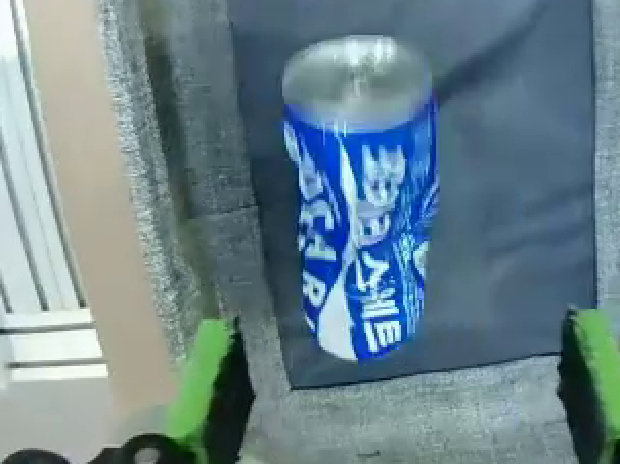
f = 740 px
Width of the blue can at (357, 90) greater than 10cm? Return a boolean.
False
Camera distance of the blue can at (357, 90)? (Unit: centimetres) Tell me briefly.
Looks like 28.7cm.
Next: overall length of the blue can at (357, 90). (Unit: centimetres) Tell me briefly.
around 13.7cm
